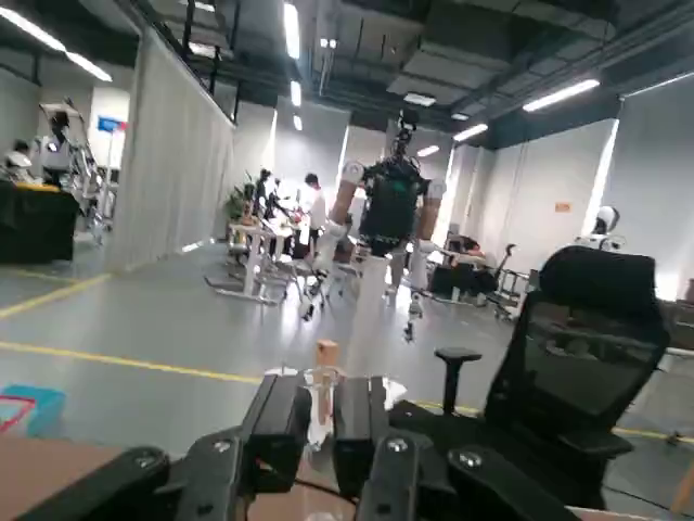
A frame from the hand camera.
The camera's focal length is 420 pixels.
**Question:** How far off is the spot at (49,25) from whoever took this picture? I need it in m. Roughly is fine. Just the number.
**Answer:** 6.01

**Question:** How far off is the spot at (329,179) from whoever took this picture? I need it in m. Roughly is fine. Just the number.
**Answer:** 6.80

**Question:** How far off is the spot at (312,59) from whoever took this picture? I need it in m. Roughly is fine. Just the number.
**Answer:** 6.85

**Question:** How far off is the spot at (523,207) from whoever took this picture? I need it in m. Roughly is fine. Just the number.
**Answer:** 6.77

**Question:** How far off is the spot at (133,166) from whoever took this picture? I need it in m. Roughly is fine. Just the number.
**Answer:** 4.34

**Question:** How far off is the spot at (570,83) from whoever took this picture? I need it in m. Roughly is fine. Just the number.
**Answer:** 4.33

